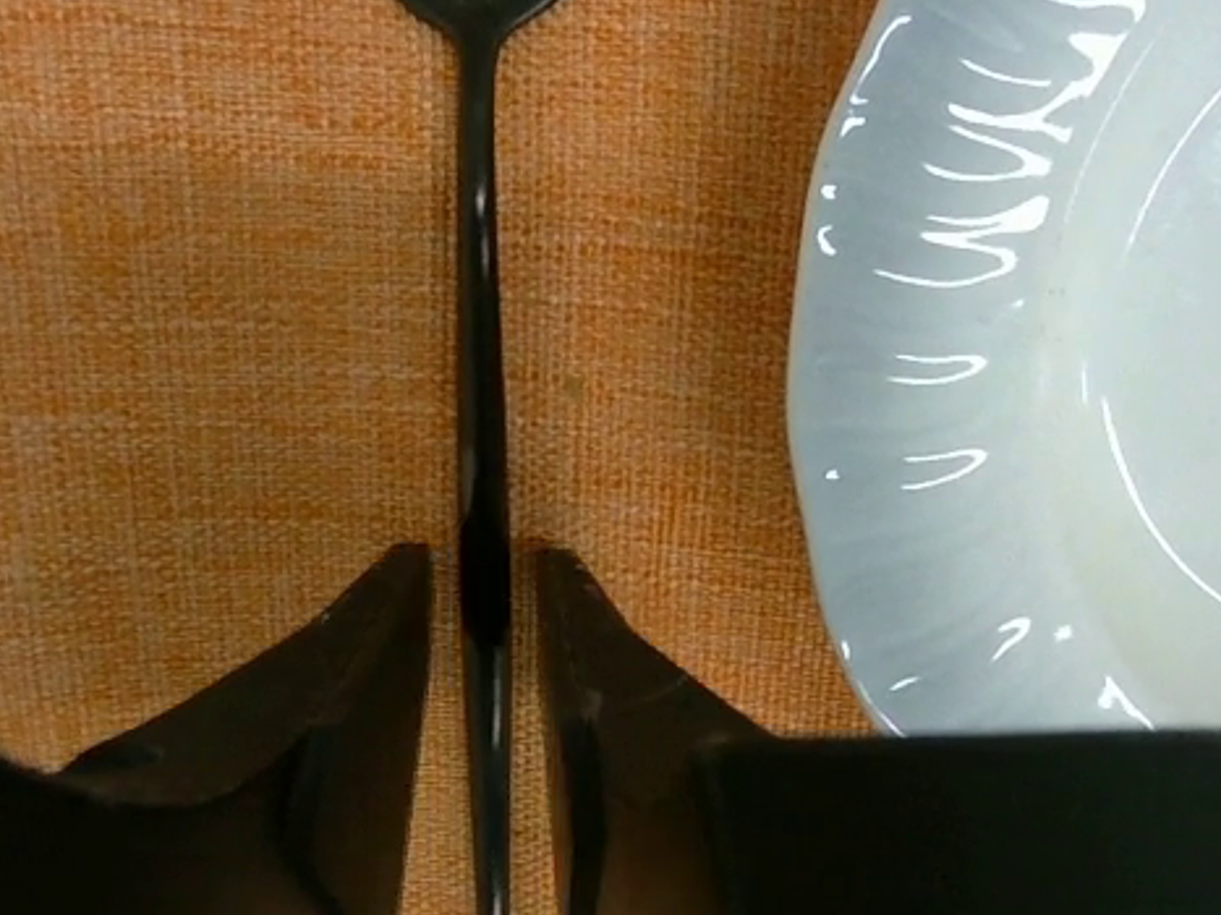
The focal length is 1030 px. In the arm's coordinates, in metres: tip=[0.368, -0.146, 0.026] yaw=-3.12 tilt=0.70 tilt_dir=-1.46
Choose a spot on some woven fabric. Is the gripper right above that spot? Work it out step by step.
Woven fabric: at (168, 111)
Spot straight below the gripper: (498, 559)
Offset right in the image ≈ -0.044 m
Offset up in the image ≈ 0.064 m
Image right, in the arm's axes = (cos(yaw), sin(yaw)) = (cos(-3.12), sin(-3.12)) = (-1.000, -0.022)
Image up, in the arm's axes = (-sin(yaw), cos(yaw)) = (0.022, -1.000)
Move = offset right × image right + offset up × image up = -0.044 × (-1.000, -0.022) + 0.064 × (0.022, -1.000) = (0.045, -0.063) m
Goal = tip + move = (0.368, -0.146) + (0.045, -0.063) = (0.413, -0.209) m
Distance to move = √(0.045² + (-0.063)²) = 0.077 m
Lined up (within 0.02 m)? 0.077 ≥ 0.02, so no
